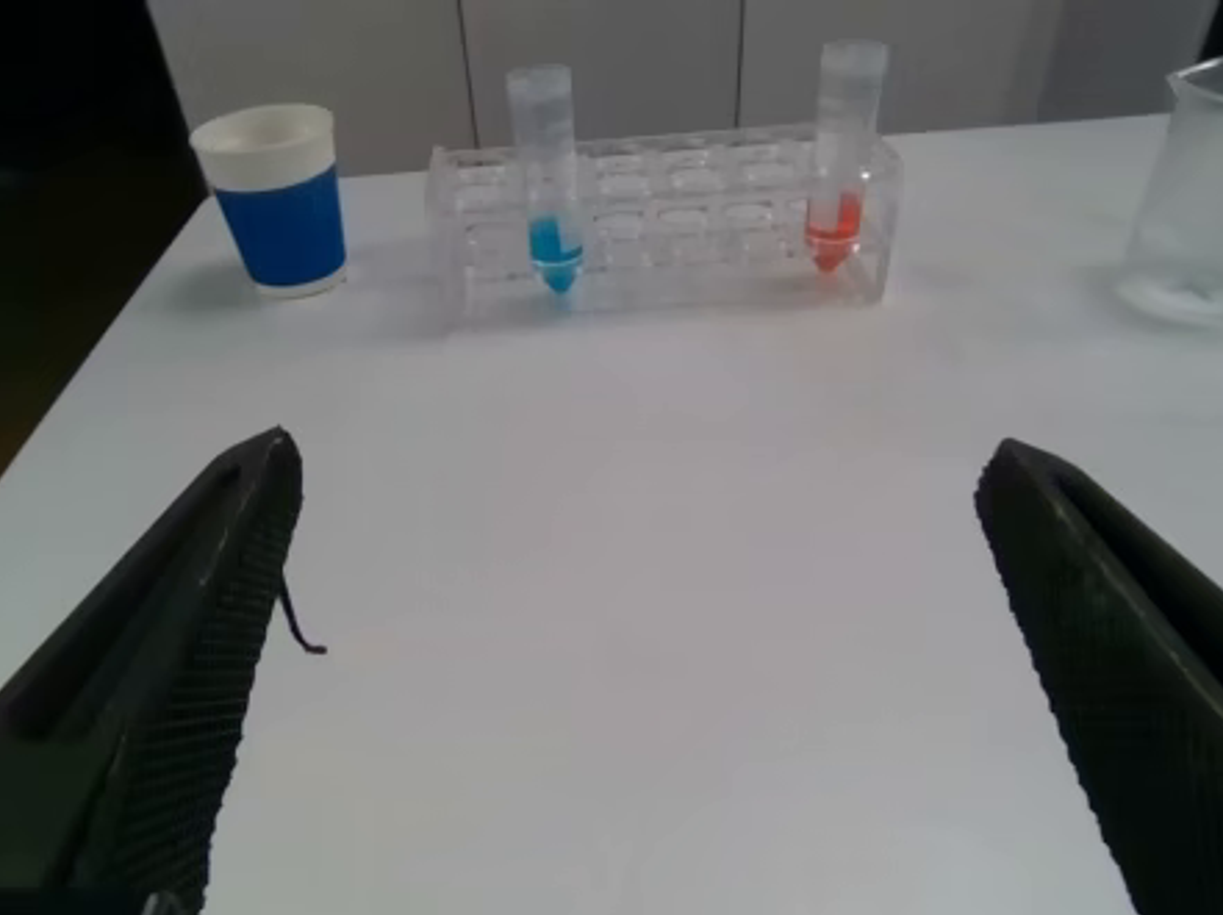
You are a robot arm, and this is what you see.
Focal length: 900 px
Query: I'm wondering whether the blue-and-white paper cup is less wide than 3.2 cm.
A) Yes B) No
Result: B
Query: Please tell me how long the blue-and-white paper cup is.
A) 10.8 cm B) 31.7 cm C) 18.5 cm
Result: A
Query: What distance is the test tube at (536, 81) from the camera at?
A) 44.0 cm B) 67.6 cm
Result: A
